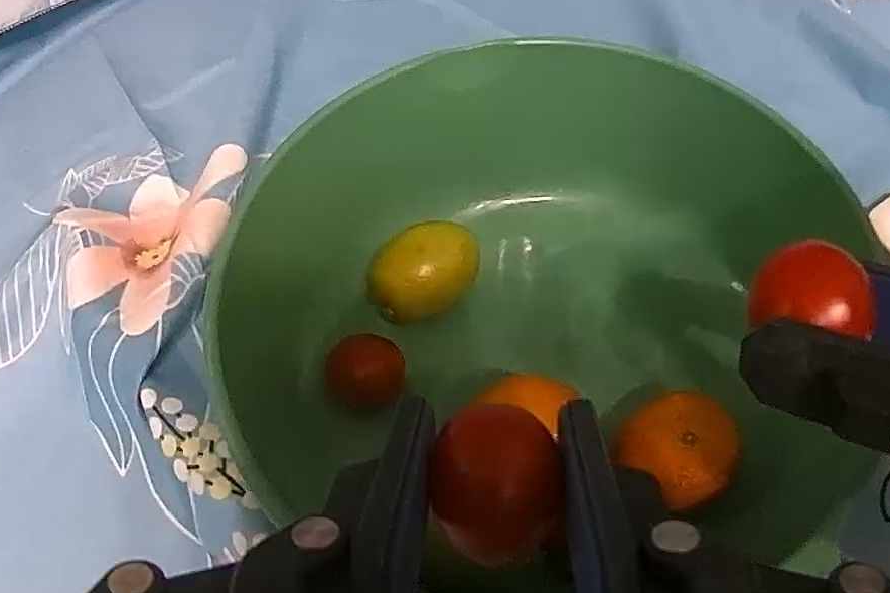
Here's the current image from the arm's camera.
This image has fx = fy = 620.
**camera to the green bowl seen at (621, 188) distance pls
Answer in metres. Reply in plain English.**
Measured from the camera, the green bowl seen at (621, 188) is 0.259 metres away.

**How wide does the hand have to open to take the yellow-green fruit seen at (426, 265)? Answer in metres. Reply in plain English.**
Side to side, the width of the yellow-green fruit seen at (426, 265) is about 0.046 metres.

**Along the viewing direction, how far away is the yellow-green fruit seen at (426, 265)? Answer in metres. Reply in plain English.**
The yellow-green fruit seen at (426, 265) sits 0.227 metres from the camera.

